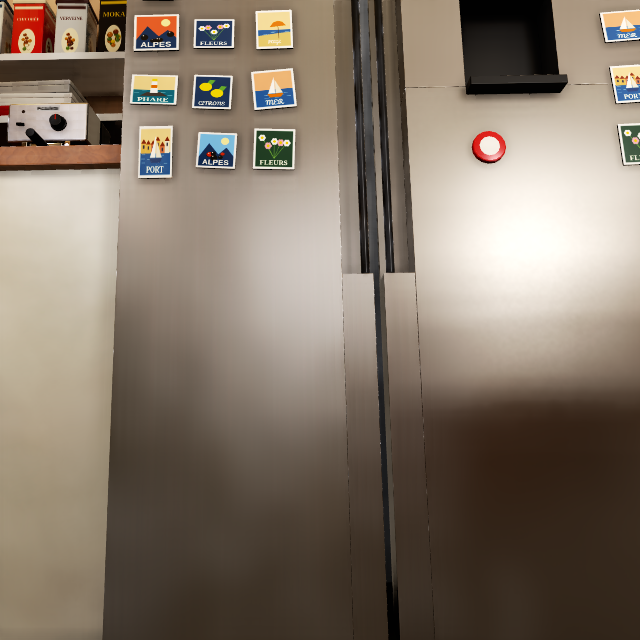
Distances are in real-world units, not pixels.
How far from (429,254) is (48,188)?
0.73 metres

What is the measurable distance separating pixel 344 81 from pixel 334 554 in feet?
2.60

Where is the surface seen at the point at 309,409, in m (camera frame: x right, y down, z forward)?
(-0.016, 0.136, 0.894)

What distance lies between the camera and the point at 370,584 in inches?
33.48

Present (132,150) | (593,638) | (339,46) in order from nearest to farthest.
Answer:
(593,638) < (132,150) < (339,46)

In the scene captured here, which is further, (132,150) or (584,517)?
(132,150)

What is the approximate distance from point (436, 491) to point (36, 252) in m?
0.83

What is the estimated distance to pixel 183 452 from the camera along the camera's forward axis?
2.892 feet

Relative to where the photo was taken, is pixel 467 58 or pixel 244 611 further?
pixel 467 58

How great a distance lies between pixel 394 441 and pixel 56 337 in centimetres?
63.9

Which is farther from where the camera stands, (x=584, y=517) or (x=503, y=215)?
(x=503, y=215)

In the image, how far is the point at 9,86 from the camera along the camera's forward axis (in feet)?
5.39

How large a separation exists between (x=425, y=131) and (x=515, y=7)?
322mm

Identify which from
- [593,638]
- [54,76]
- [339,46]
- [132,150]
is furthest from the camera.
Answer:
[54,76]

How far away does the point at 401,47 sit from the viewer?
1.02m

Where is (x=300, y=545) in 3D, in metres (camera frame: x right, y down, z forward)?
(-0.028, 0.329, 0.859)

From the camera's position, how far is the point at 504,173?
3.161ft

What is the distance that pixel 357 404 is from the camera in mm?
896

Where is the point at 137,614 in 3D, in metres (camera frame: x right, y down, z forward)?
(-0.261, 0.421, 0.841)

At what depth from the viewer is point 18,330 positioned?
1074 millimetres

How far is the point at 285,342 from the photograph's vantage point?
91.2cm

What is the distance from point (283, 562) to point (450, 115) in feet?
2.48

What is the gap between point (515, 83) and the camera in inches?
37.79
